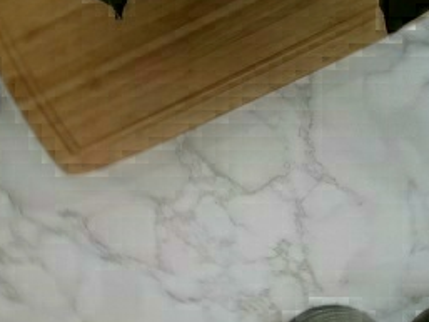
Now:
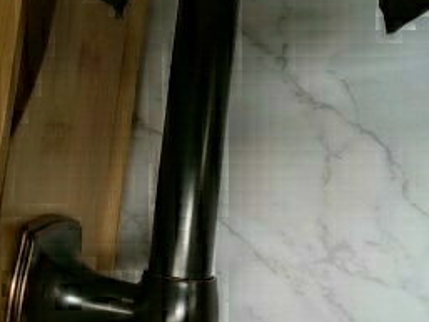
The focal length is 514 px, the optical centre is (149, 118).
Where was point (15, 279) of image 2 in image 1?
out of view
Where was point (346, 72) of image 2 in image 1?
out of view
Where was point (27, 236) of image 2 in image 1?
out of view
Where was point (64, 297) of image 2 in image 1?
out of view
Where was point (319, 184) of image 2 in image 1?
out of view
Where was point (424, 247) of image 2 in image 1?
[37, 241]
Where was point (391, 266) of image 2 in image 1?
[25, 256]
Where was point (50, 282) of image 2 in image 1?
out of view
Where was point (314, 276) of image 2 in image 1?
out of view
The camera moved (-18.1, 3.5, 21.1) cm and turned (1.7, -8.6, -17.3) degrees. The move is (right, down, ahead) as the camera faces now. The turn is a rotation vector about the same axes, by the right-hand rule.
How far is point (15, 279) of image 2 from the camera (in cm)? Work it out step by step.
In image 1: out of view, so can't triangulate
Depth: about 15.9 cm
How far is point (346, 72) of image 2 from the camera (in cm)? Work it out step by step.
In image 1: out of view, so can't triangulate
Depth: about 25.0 cm
